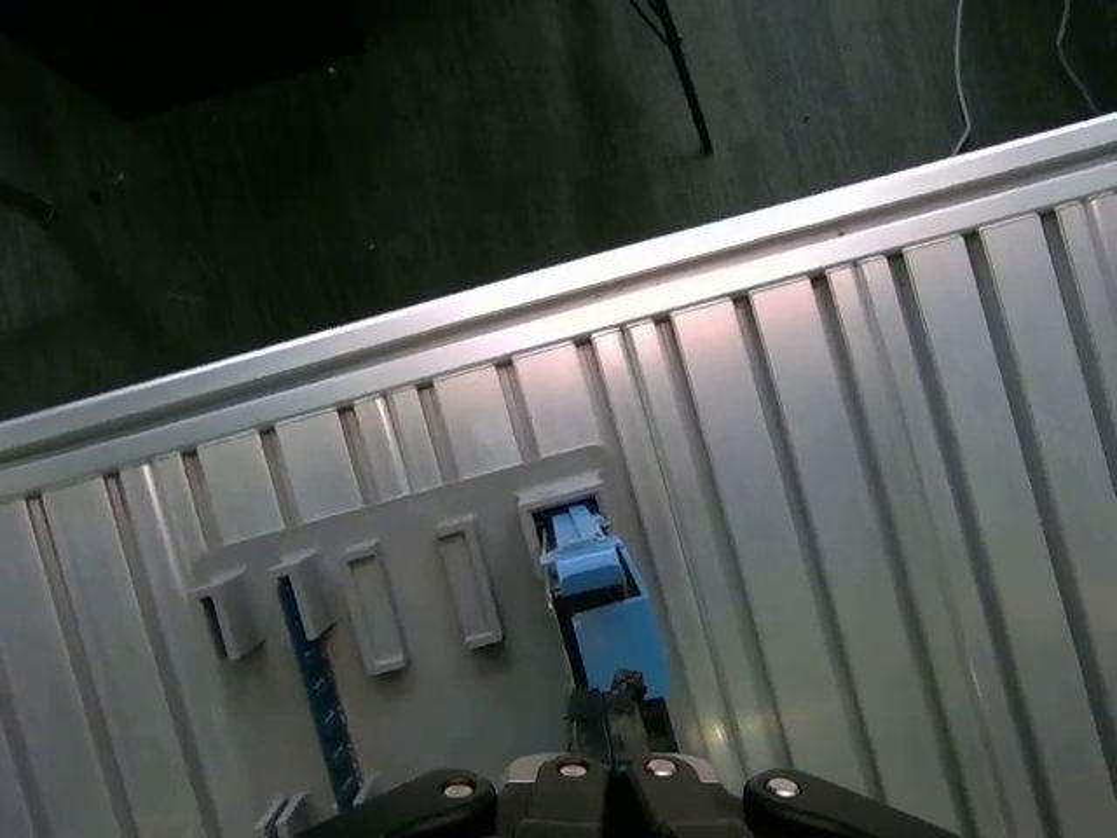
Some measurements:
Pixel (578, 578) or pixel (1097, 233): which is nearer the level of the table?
pixel (1097, 233)
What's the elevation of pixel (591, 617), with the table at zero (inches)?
~6.2in
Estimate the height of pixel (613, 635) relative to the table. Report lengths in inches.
~6.2in
